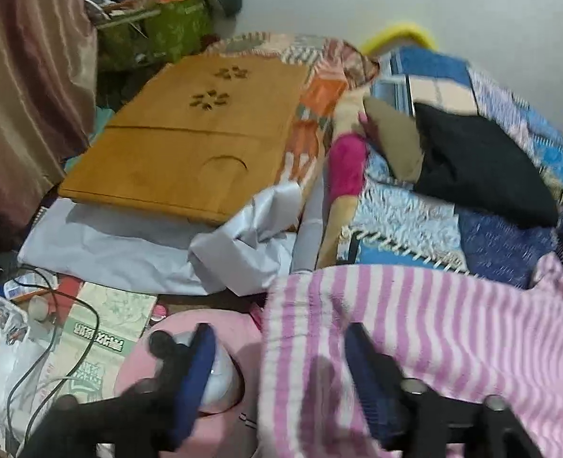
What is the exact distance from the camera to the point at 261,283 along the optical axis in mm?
304

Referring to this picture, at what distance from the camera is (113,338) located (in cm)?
31.3

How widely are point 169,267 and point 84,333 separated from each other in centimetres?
15.6

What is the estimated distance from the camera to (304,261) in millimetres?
323

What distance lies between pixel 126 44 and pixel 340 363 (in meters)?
1.460

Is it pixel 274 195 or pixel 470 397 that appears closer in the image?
pixel 470 397

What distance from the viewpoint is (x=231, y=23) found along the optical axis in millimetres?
1272

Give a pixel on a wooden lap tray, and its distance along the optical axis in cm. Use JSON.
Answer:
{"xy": [193, 135], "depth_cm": 42.7}

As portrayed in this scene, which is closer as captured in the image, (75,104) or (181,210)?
(181,210)

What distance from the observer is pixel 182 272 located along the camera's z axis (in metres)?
0.353

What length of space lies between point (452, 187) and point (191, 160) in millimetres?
341

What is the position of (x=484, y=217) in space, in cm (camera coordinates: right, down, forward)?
(25.1, -2.1, 29.8)

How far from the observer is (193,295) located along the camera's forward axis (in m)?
0.366

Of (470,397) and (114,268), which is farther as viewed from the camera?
(114,268)

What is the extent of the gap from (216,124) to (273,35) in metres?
0.644

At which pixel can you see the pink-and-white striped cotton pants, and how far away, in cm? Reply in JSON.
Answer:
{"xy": [492, 354], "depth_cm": 13.4}

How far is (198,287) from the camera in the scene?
0.358 meters

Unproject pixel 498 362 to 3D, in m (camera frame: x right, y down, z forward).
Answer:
(0.137, 0.079, 0.130)

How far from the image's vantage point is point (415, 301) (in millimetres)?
159
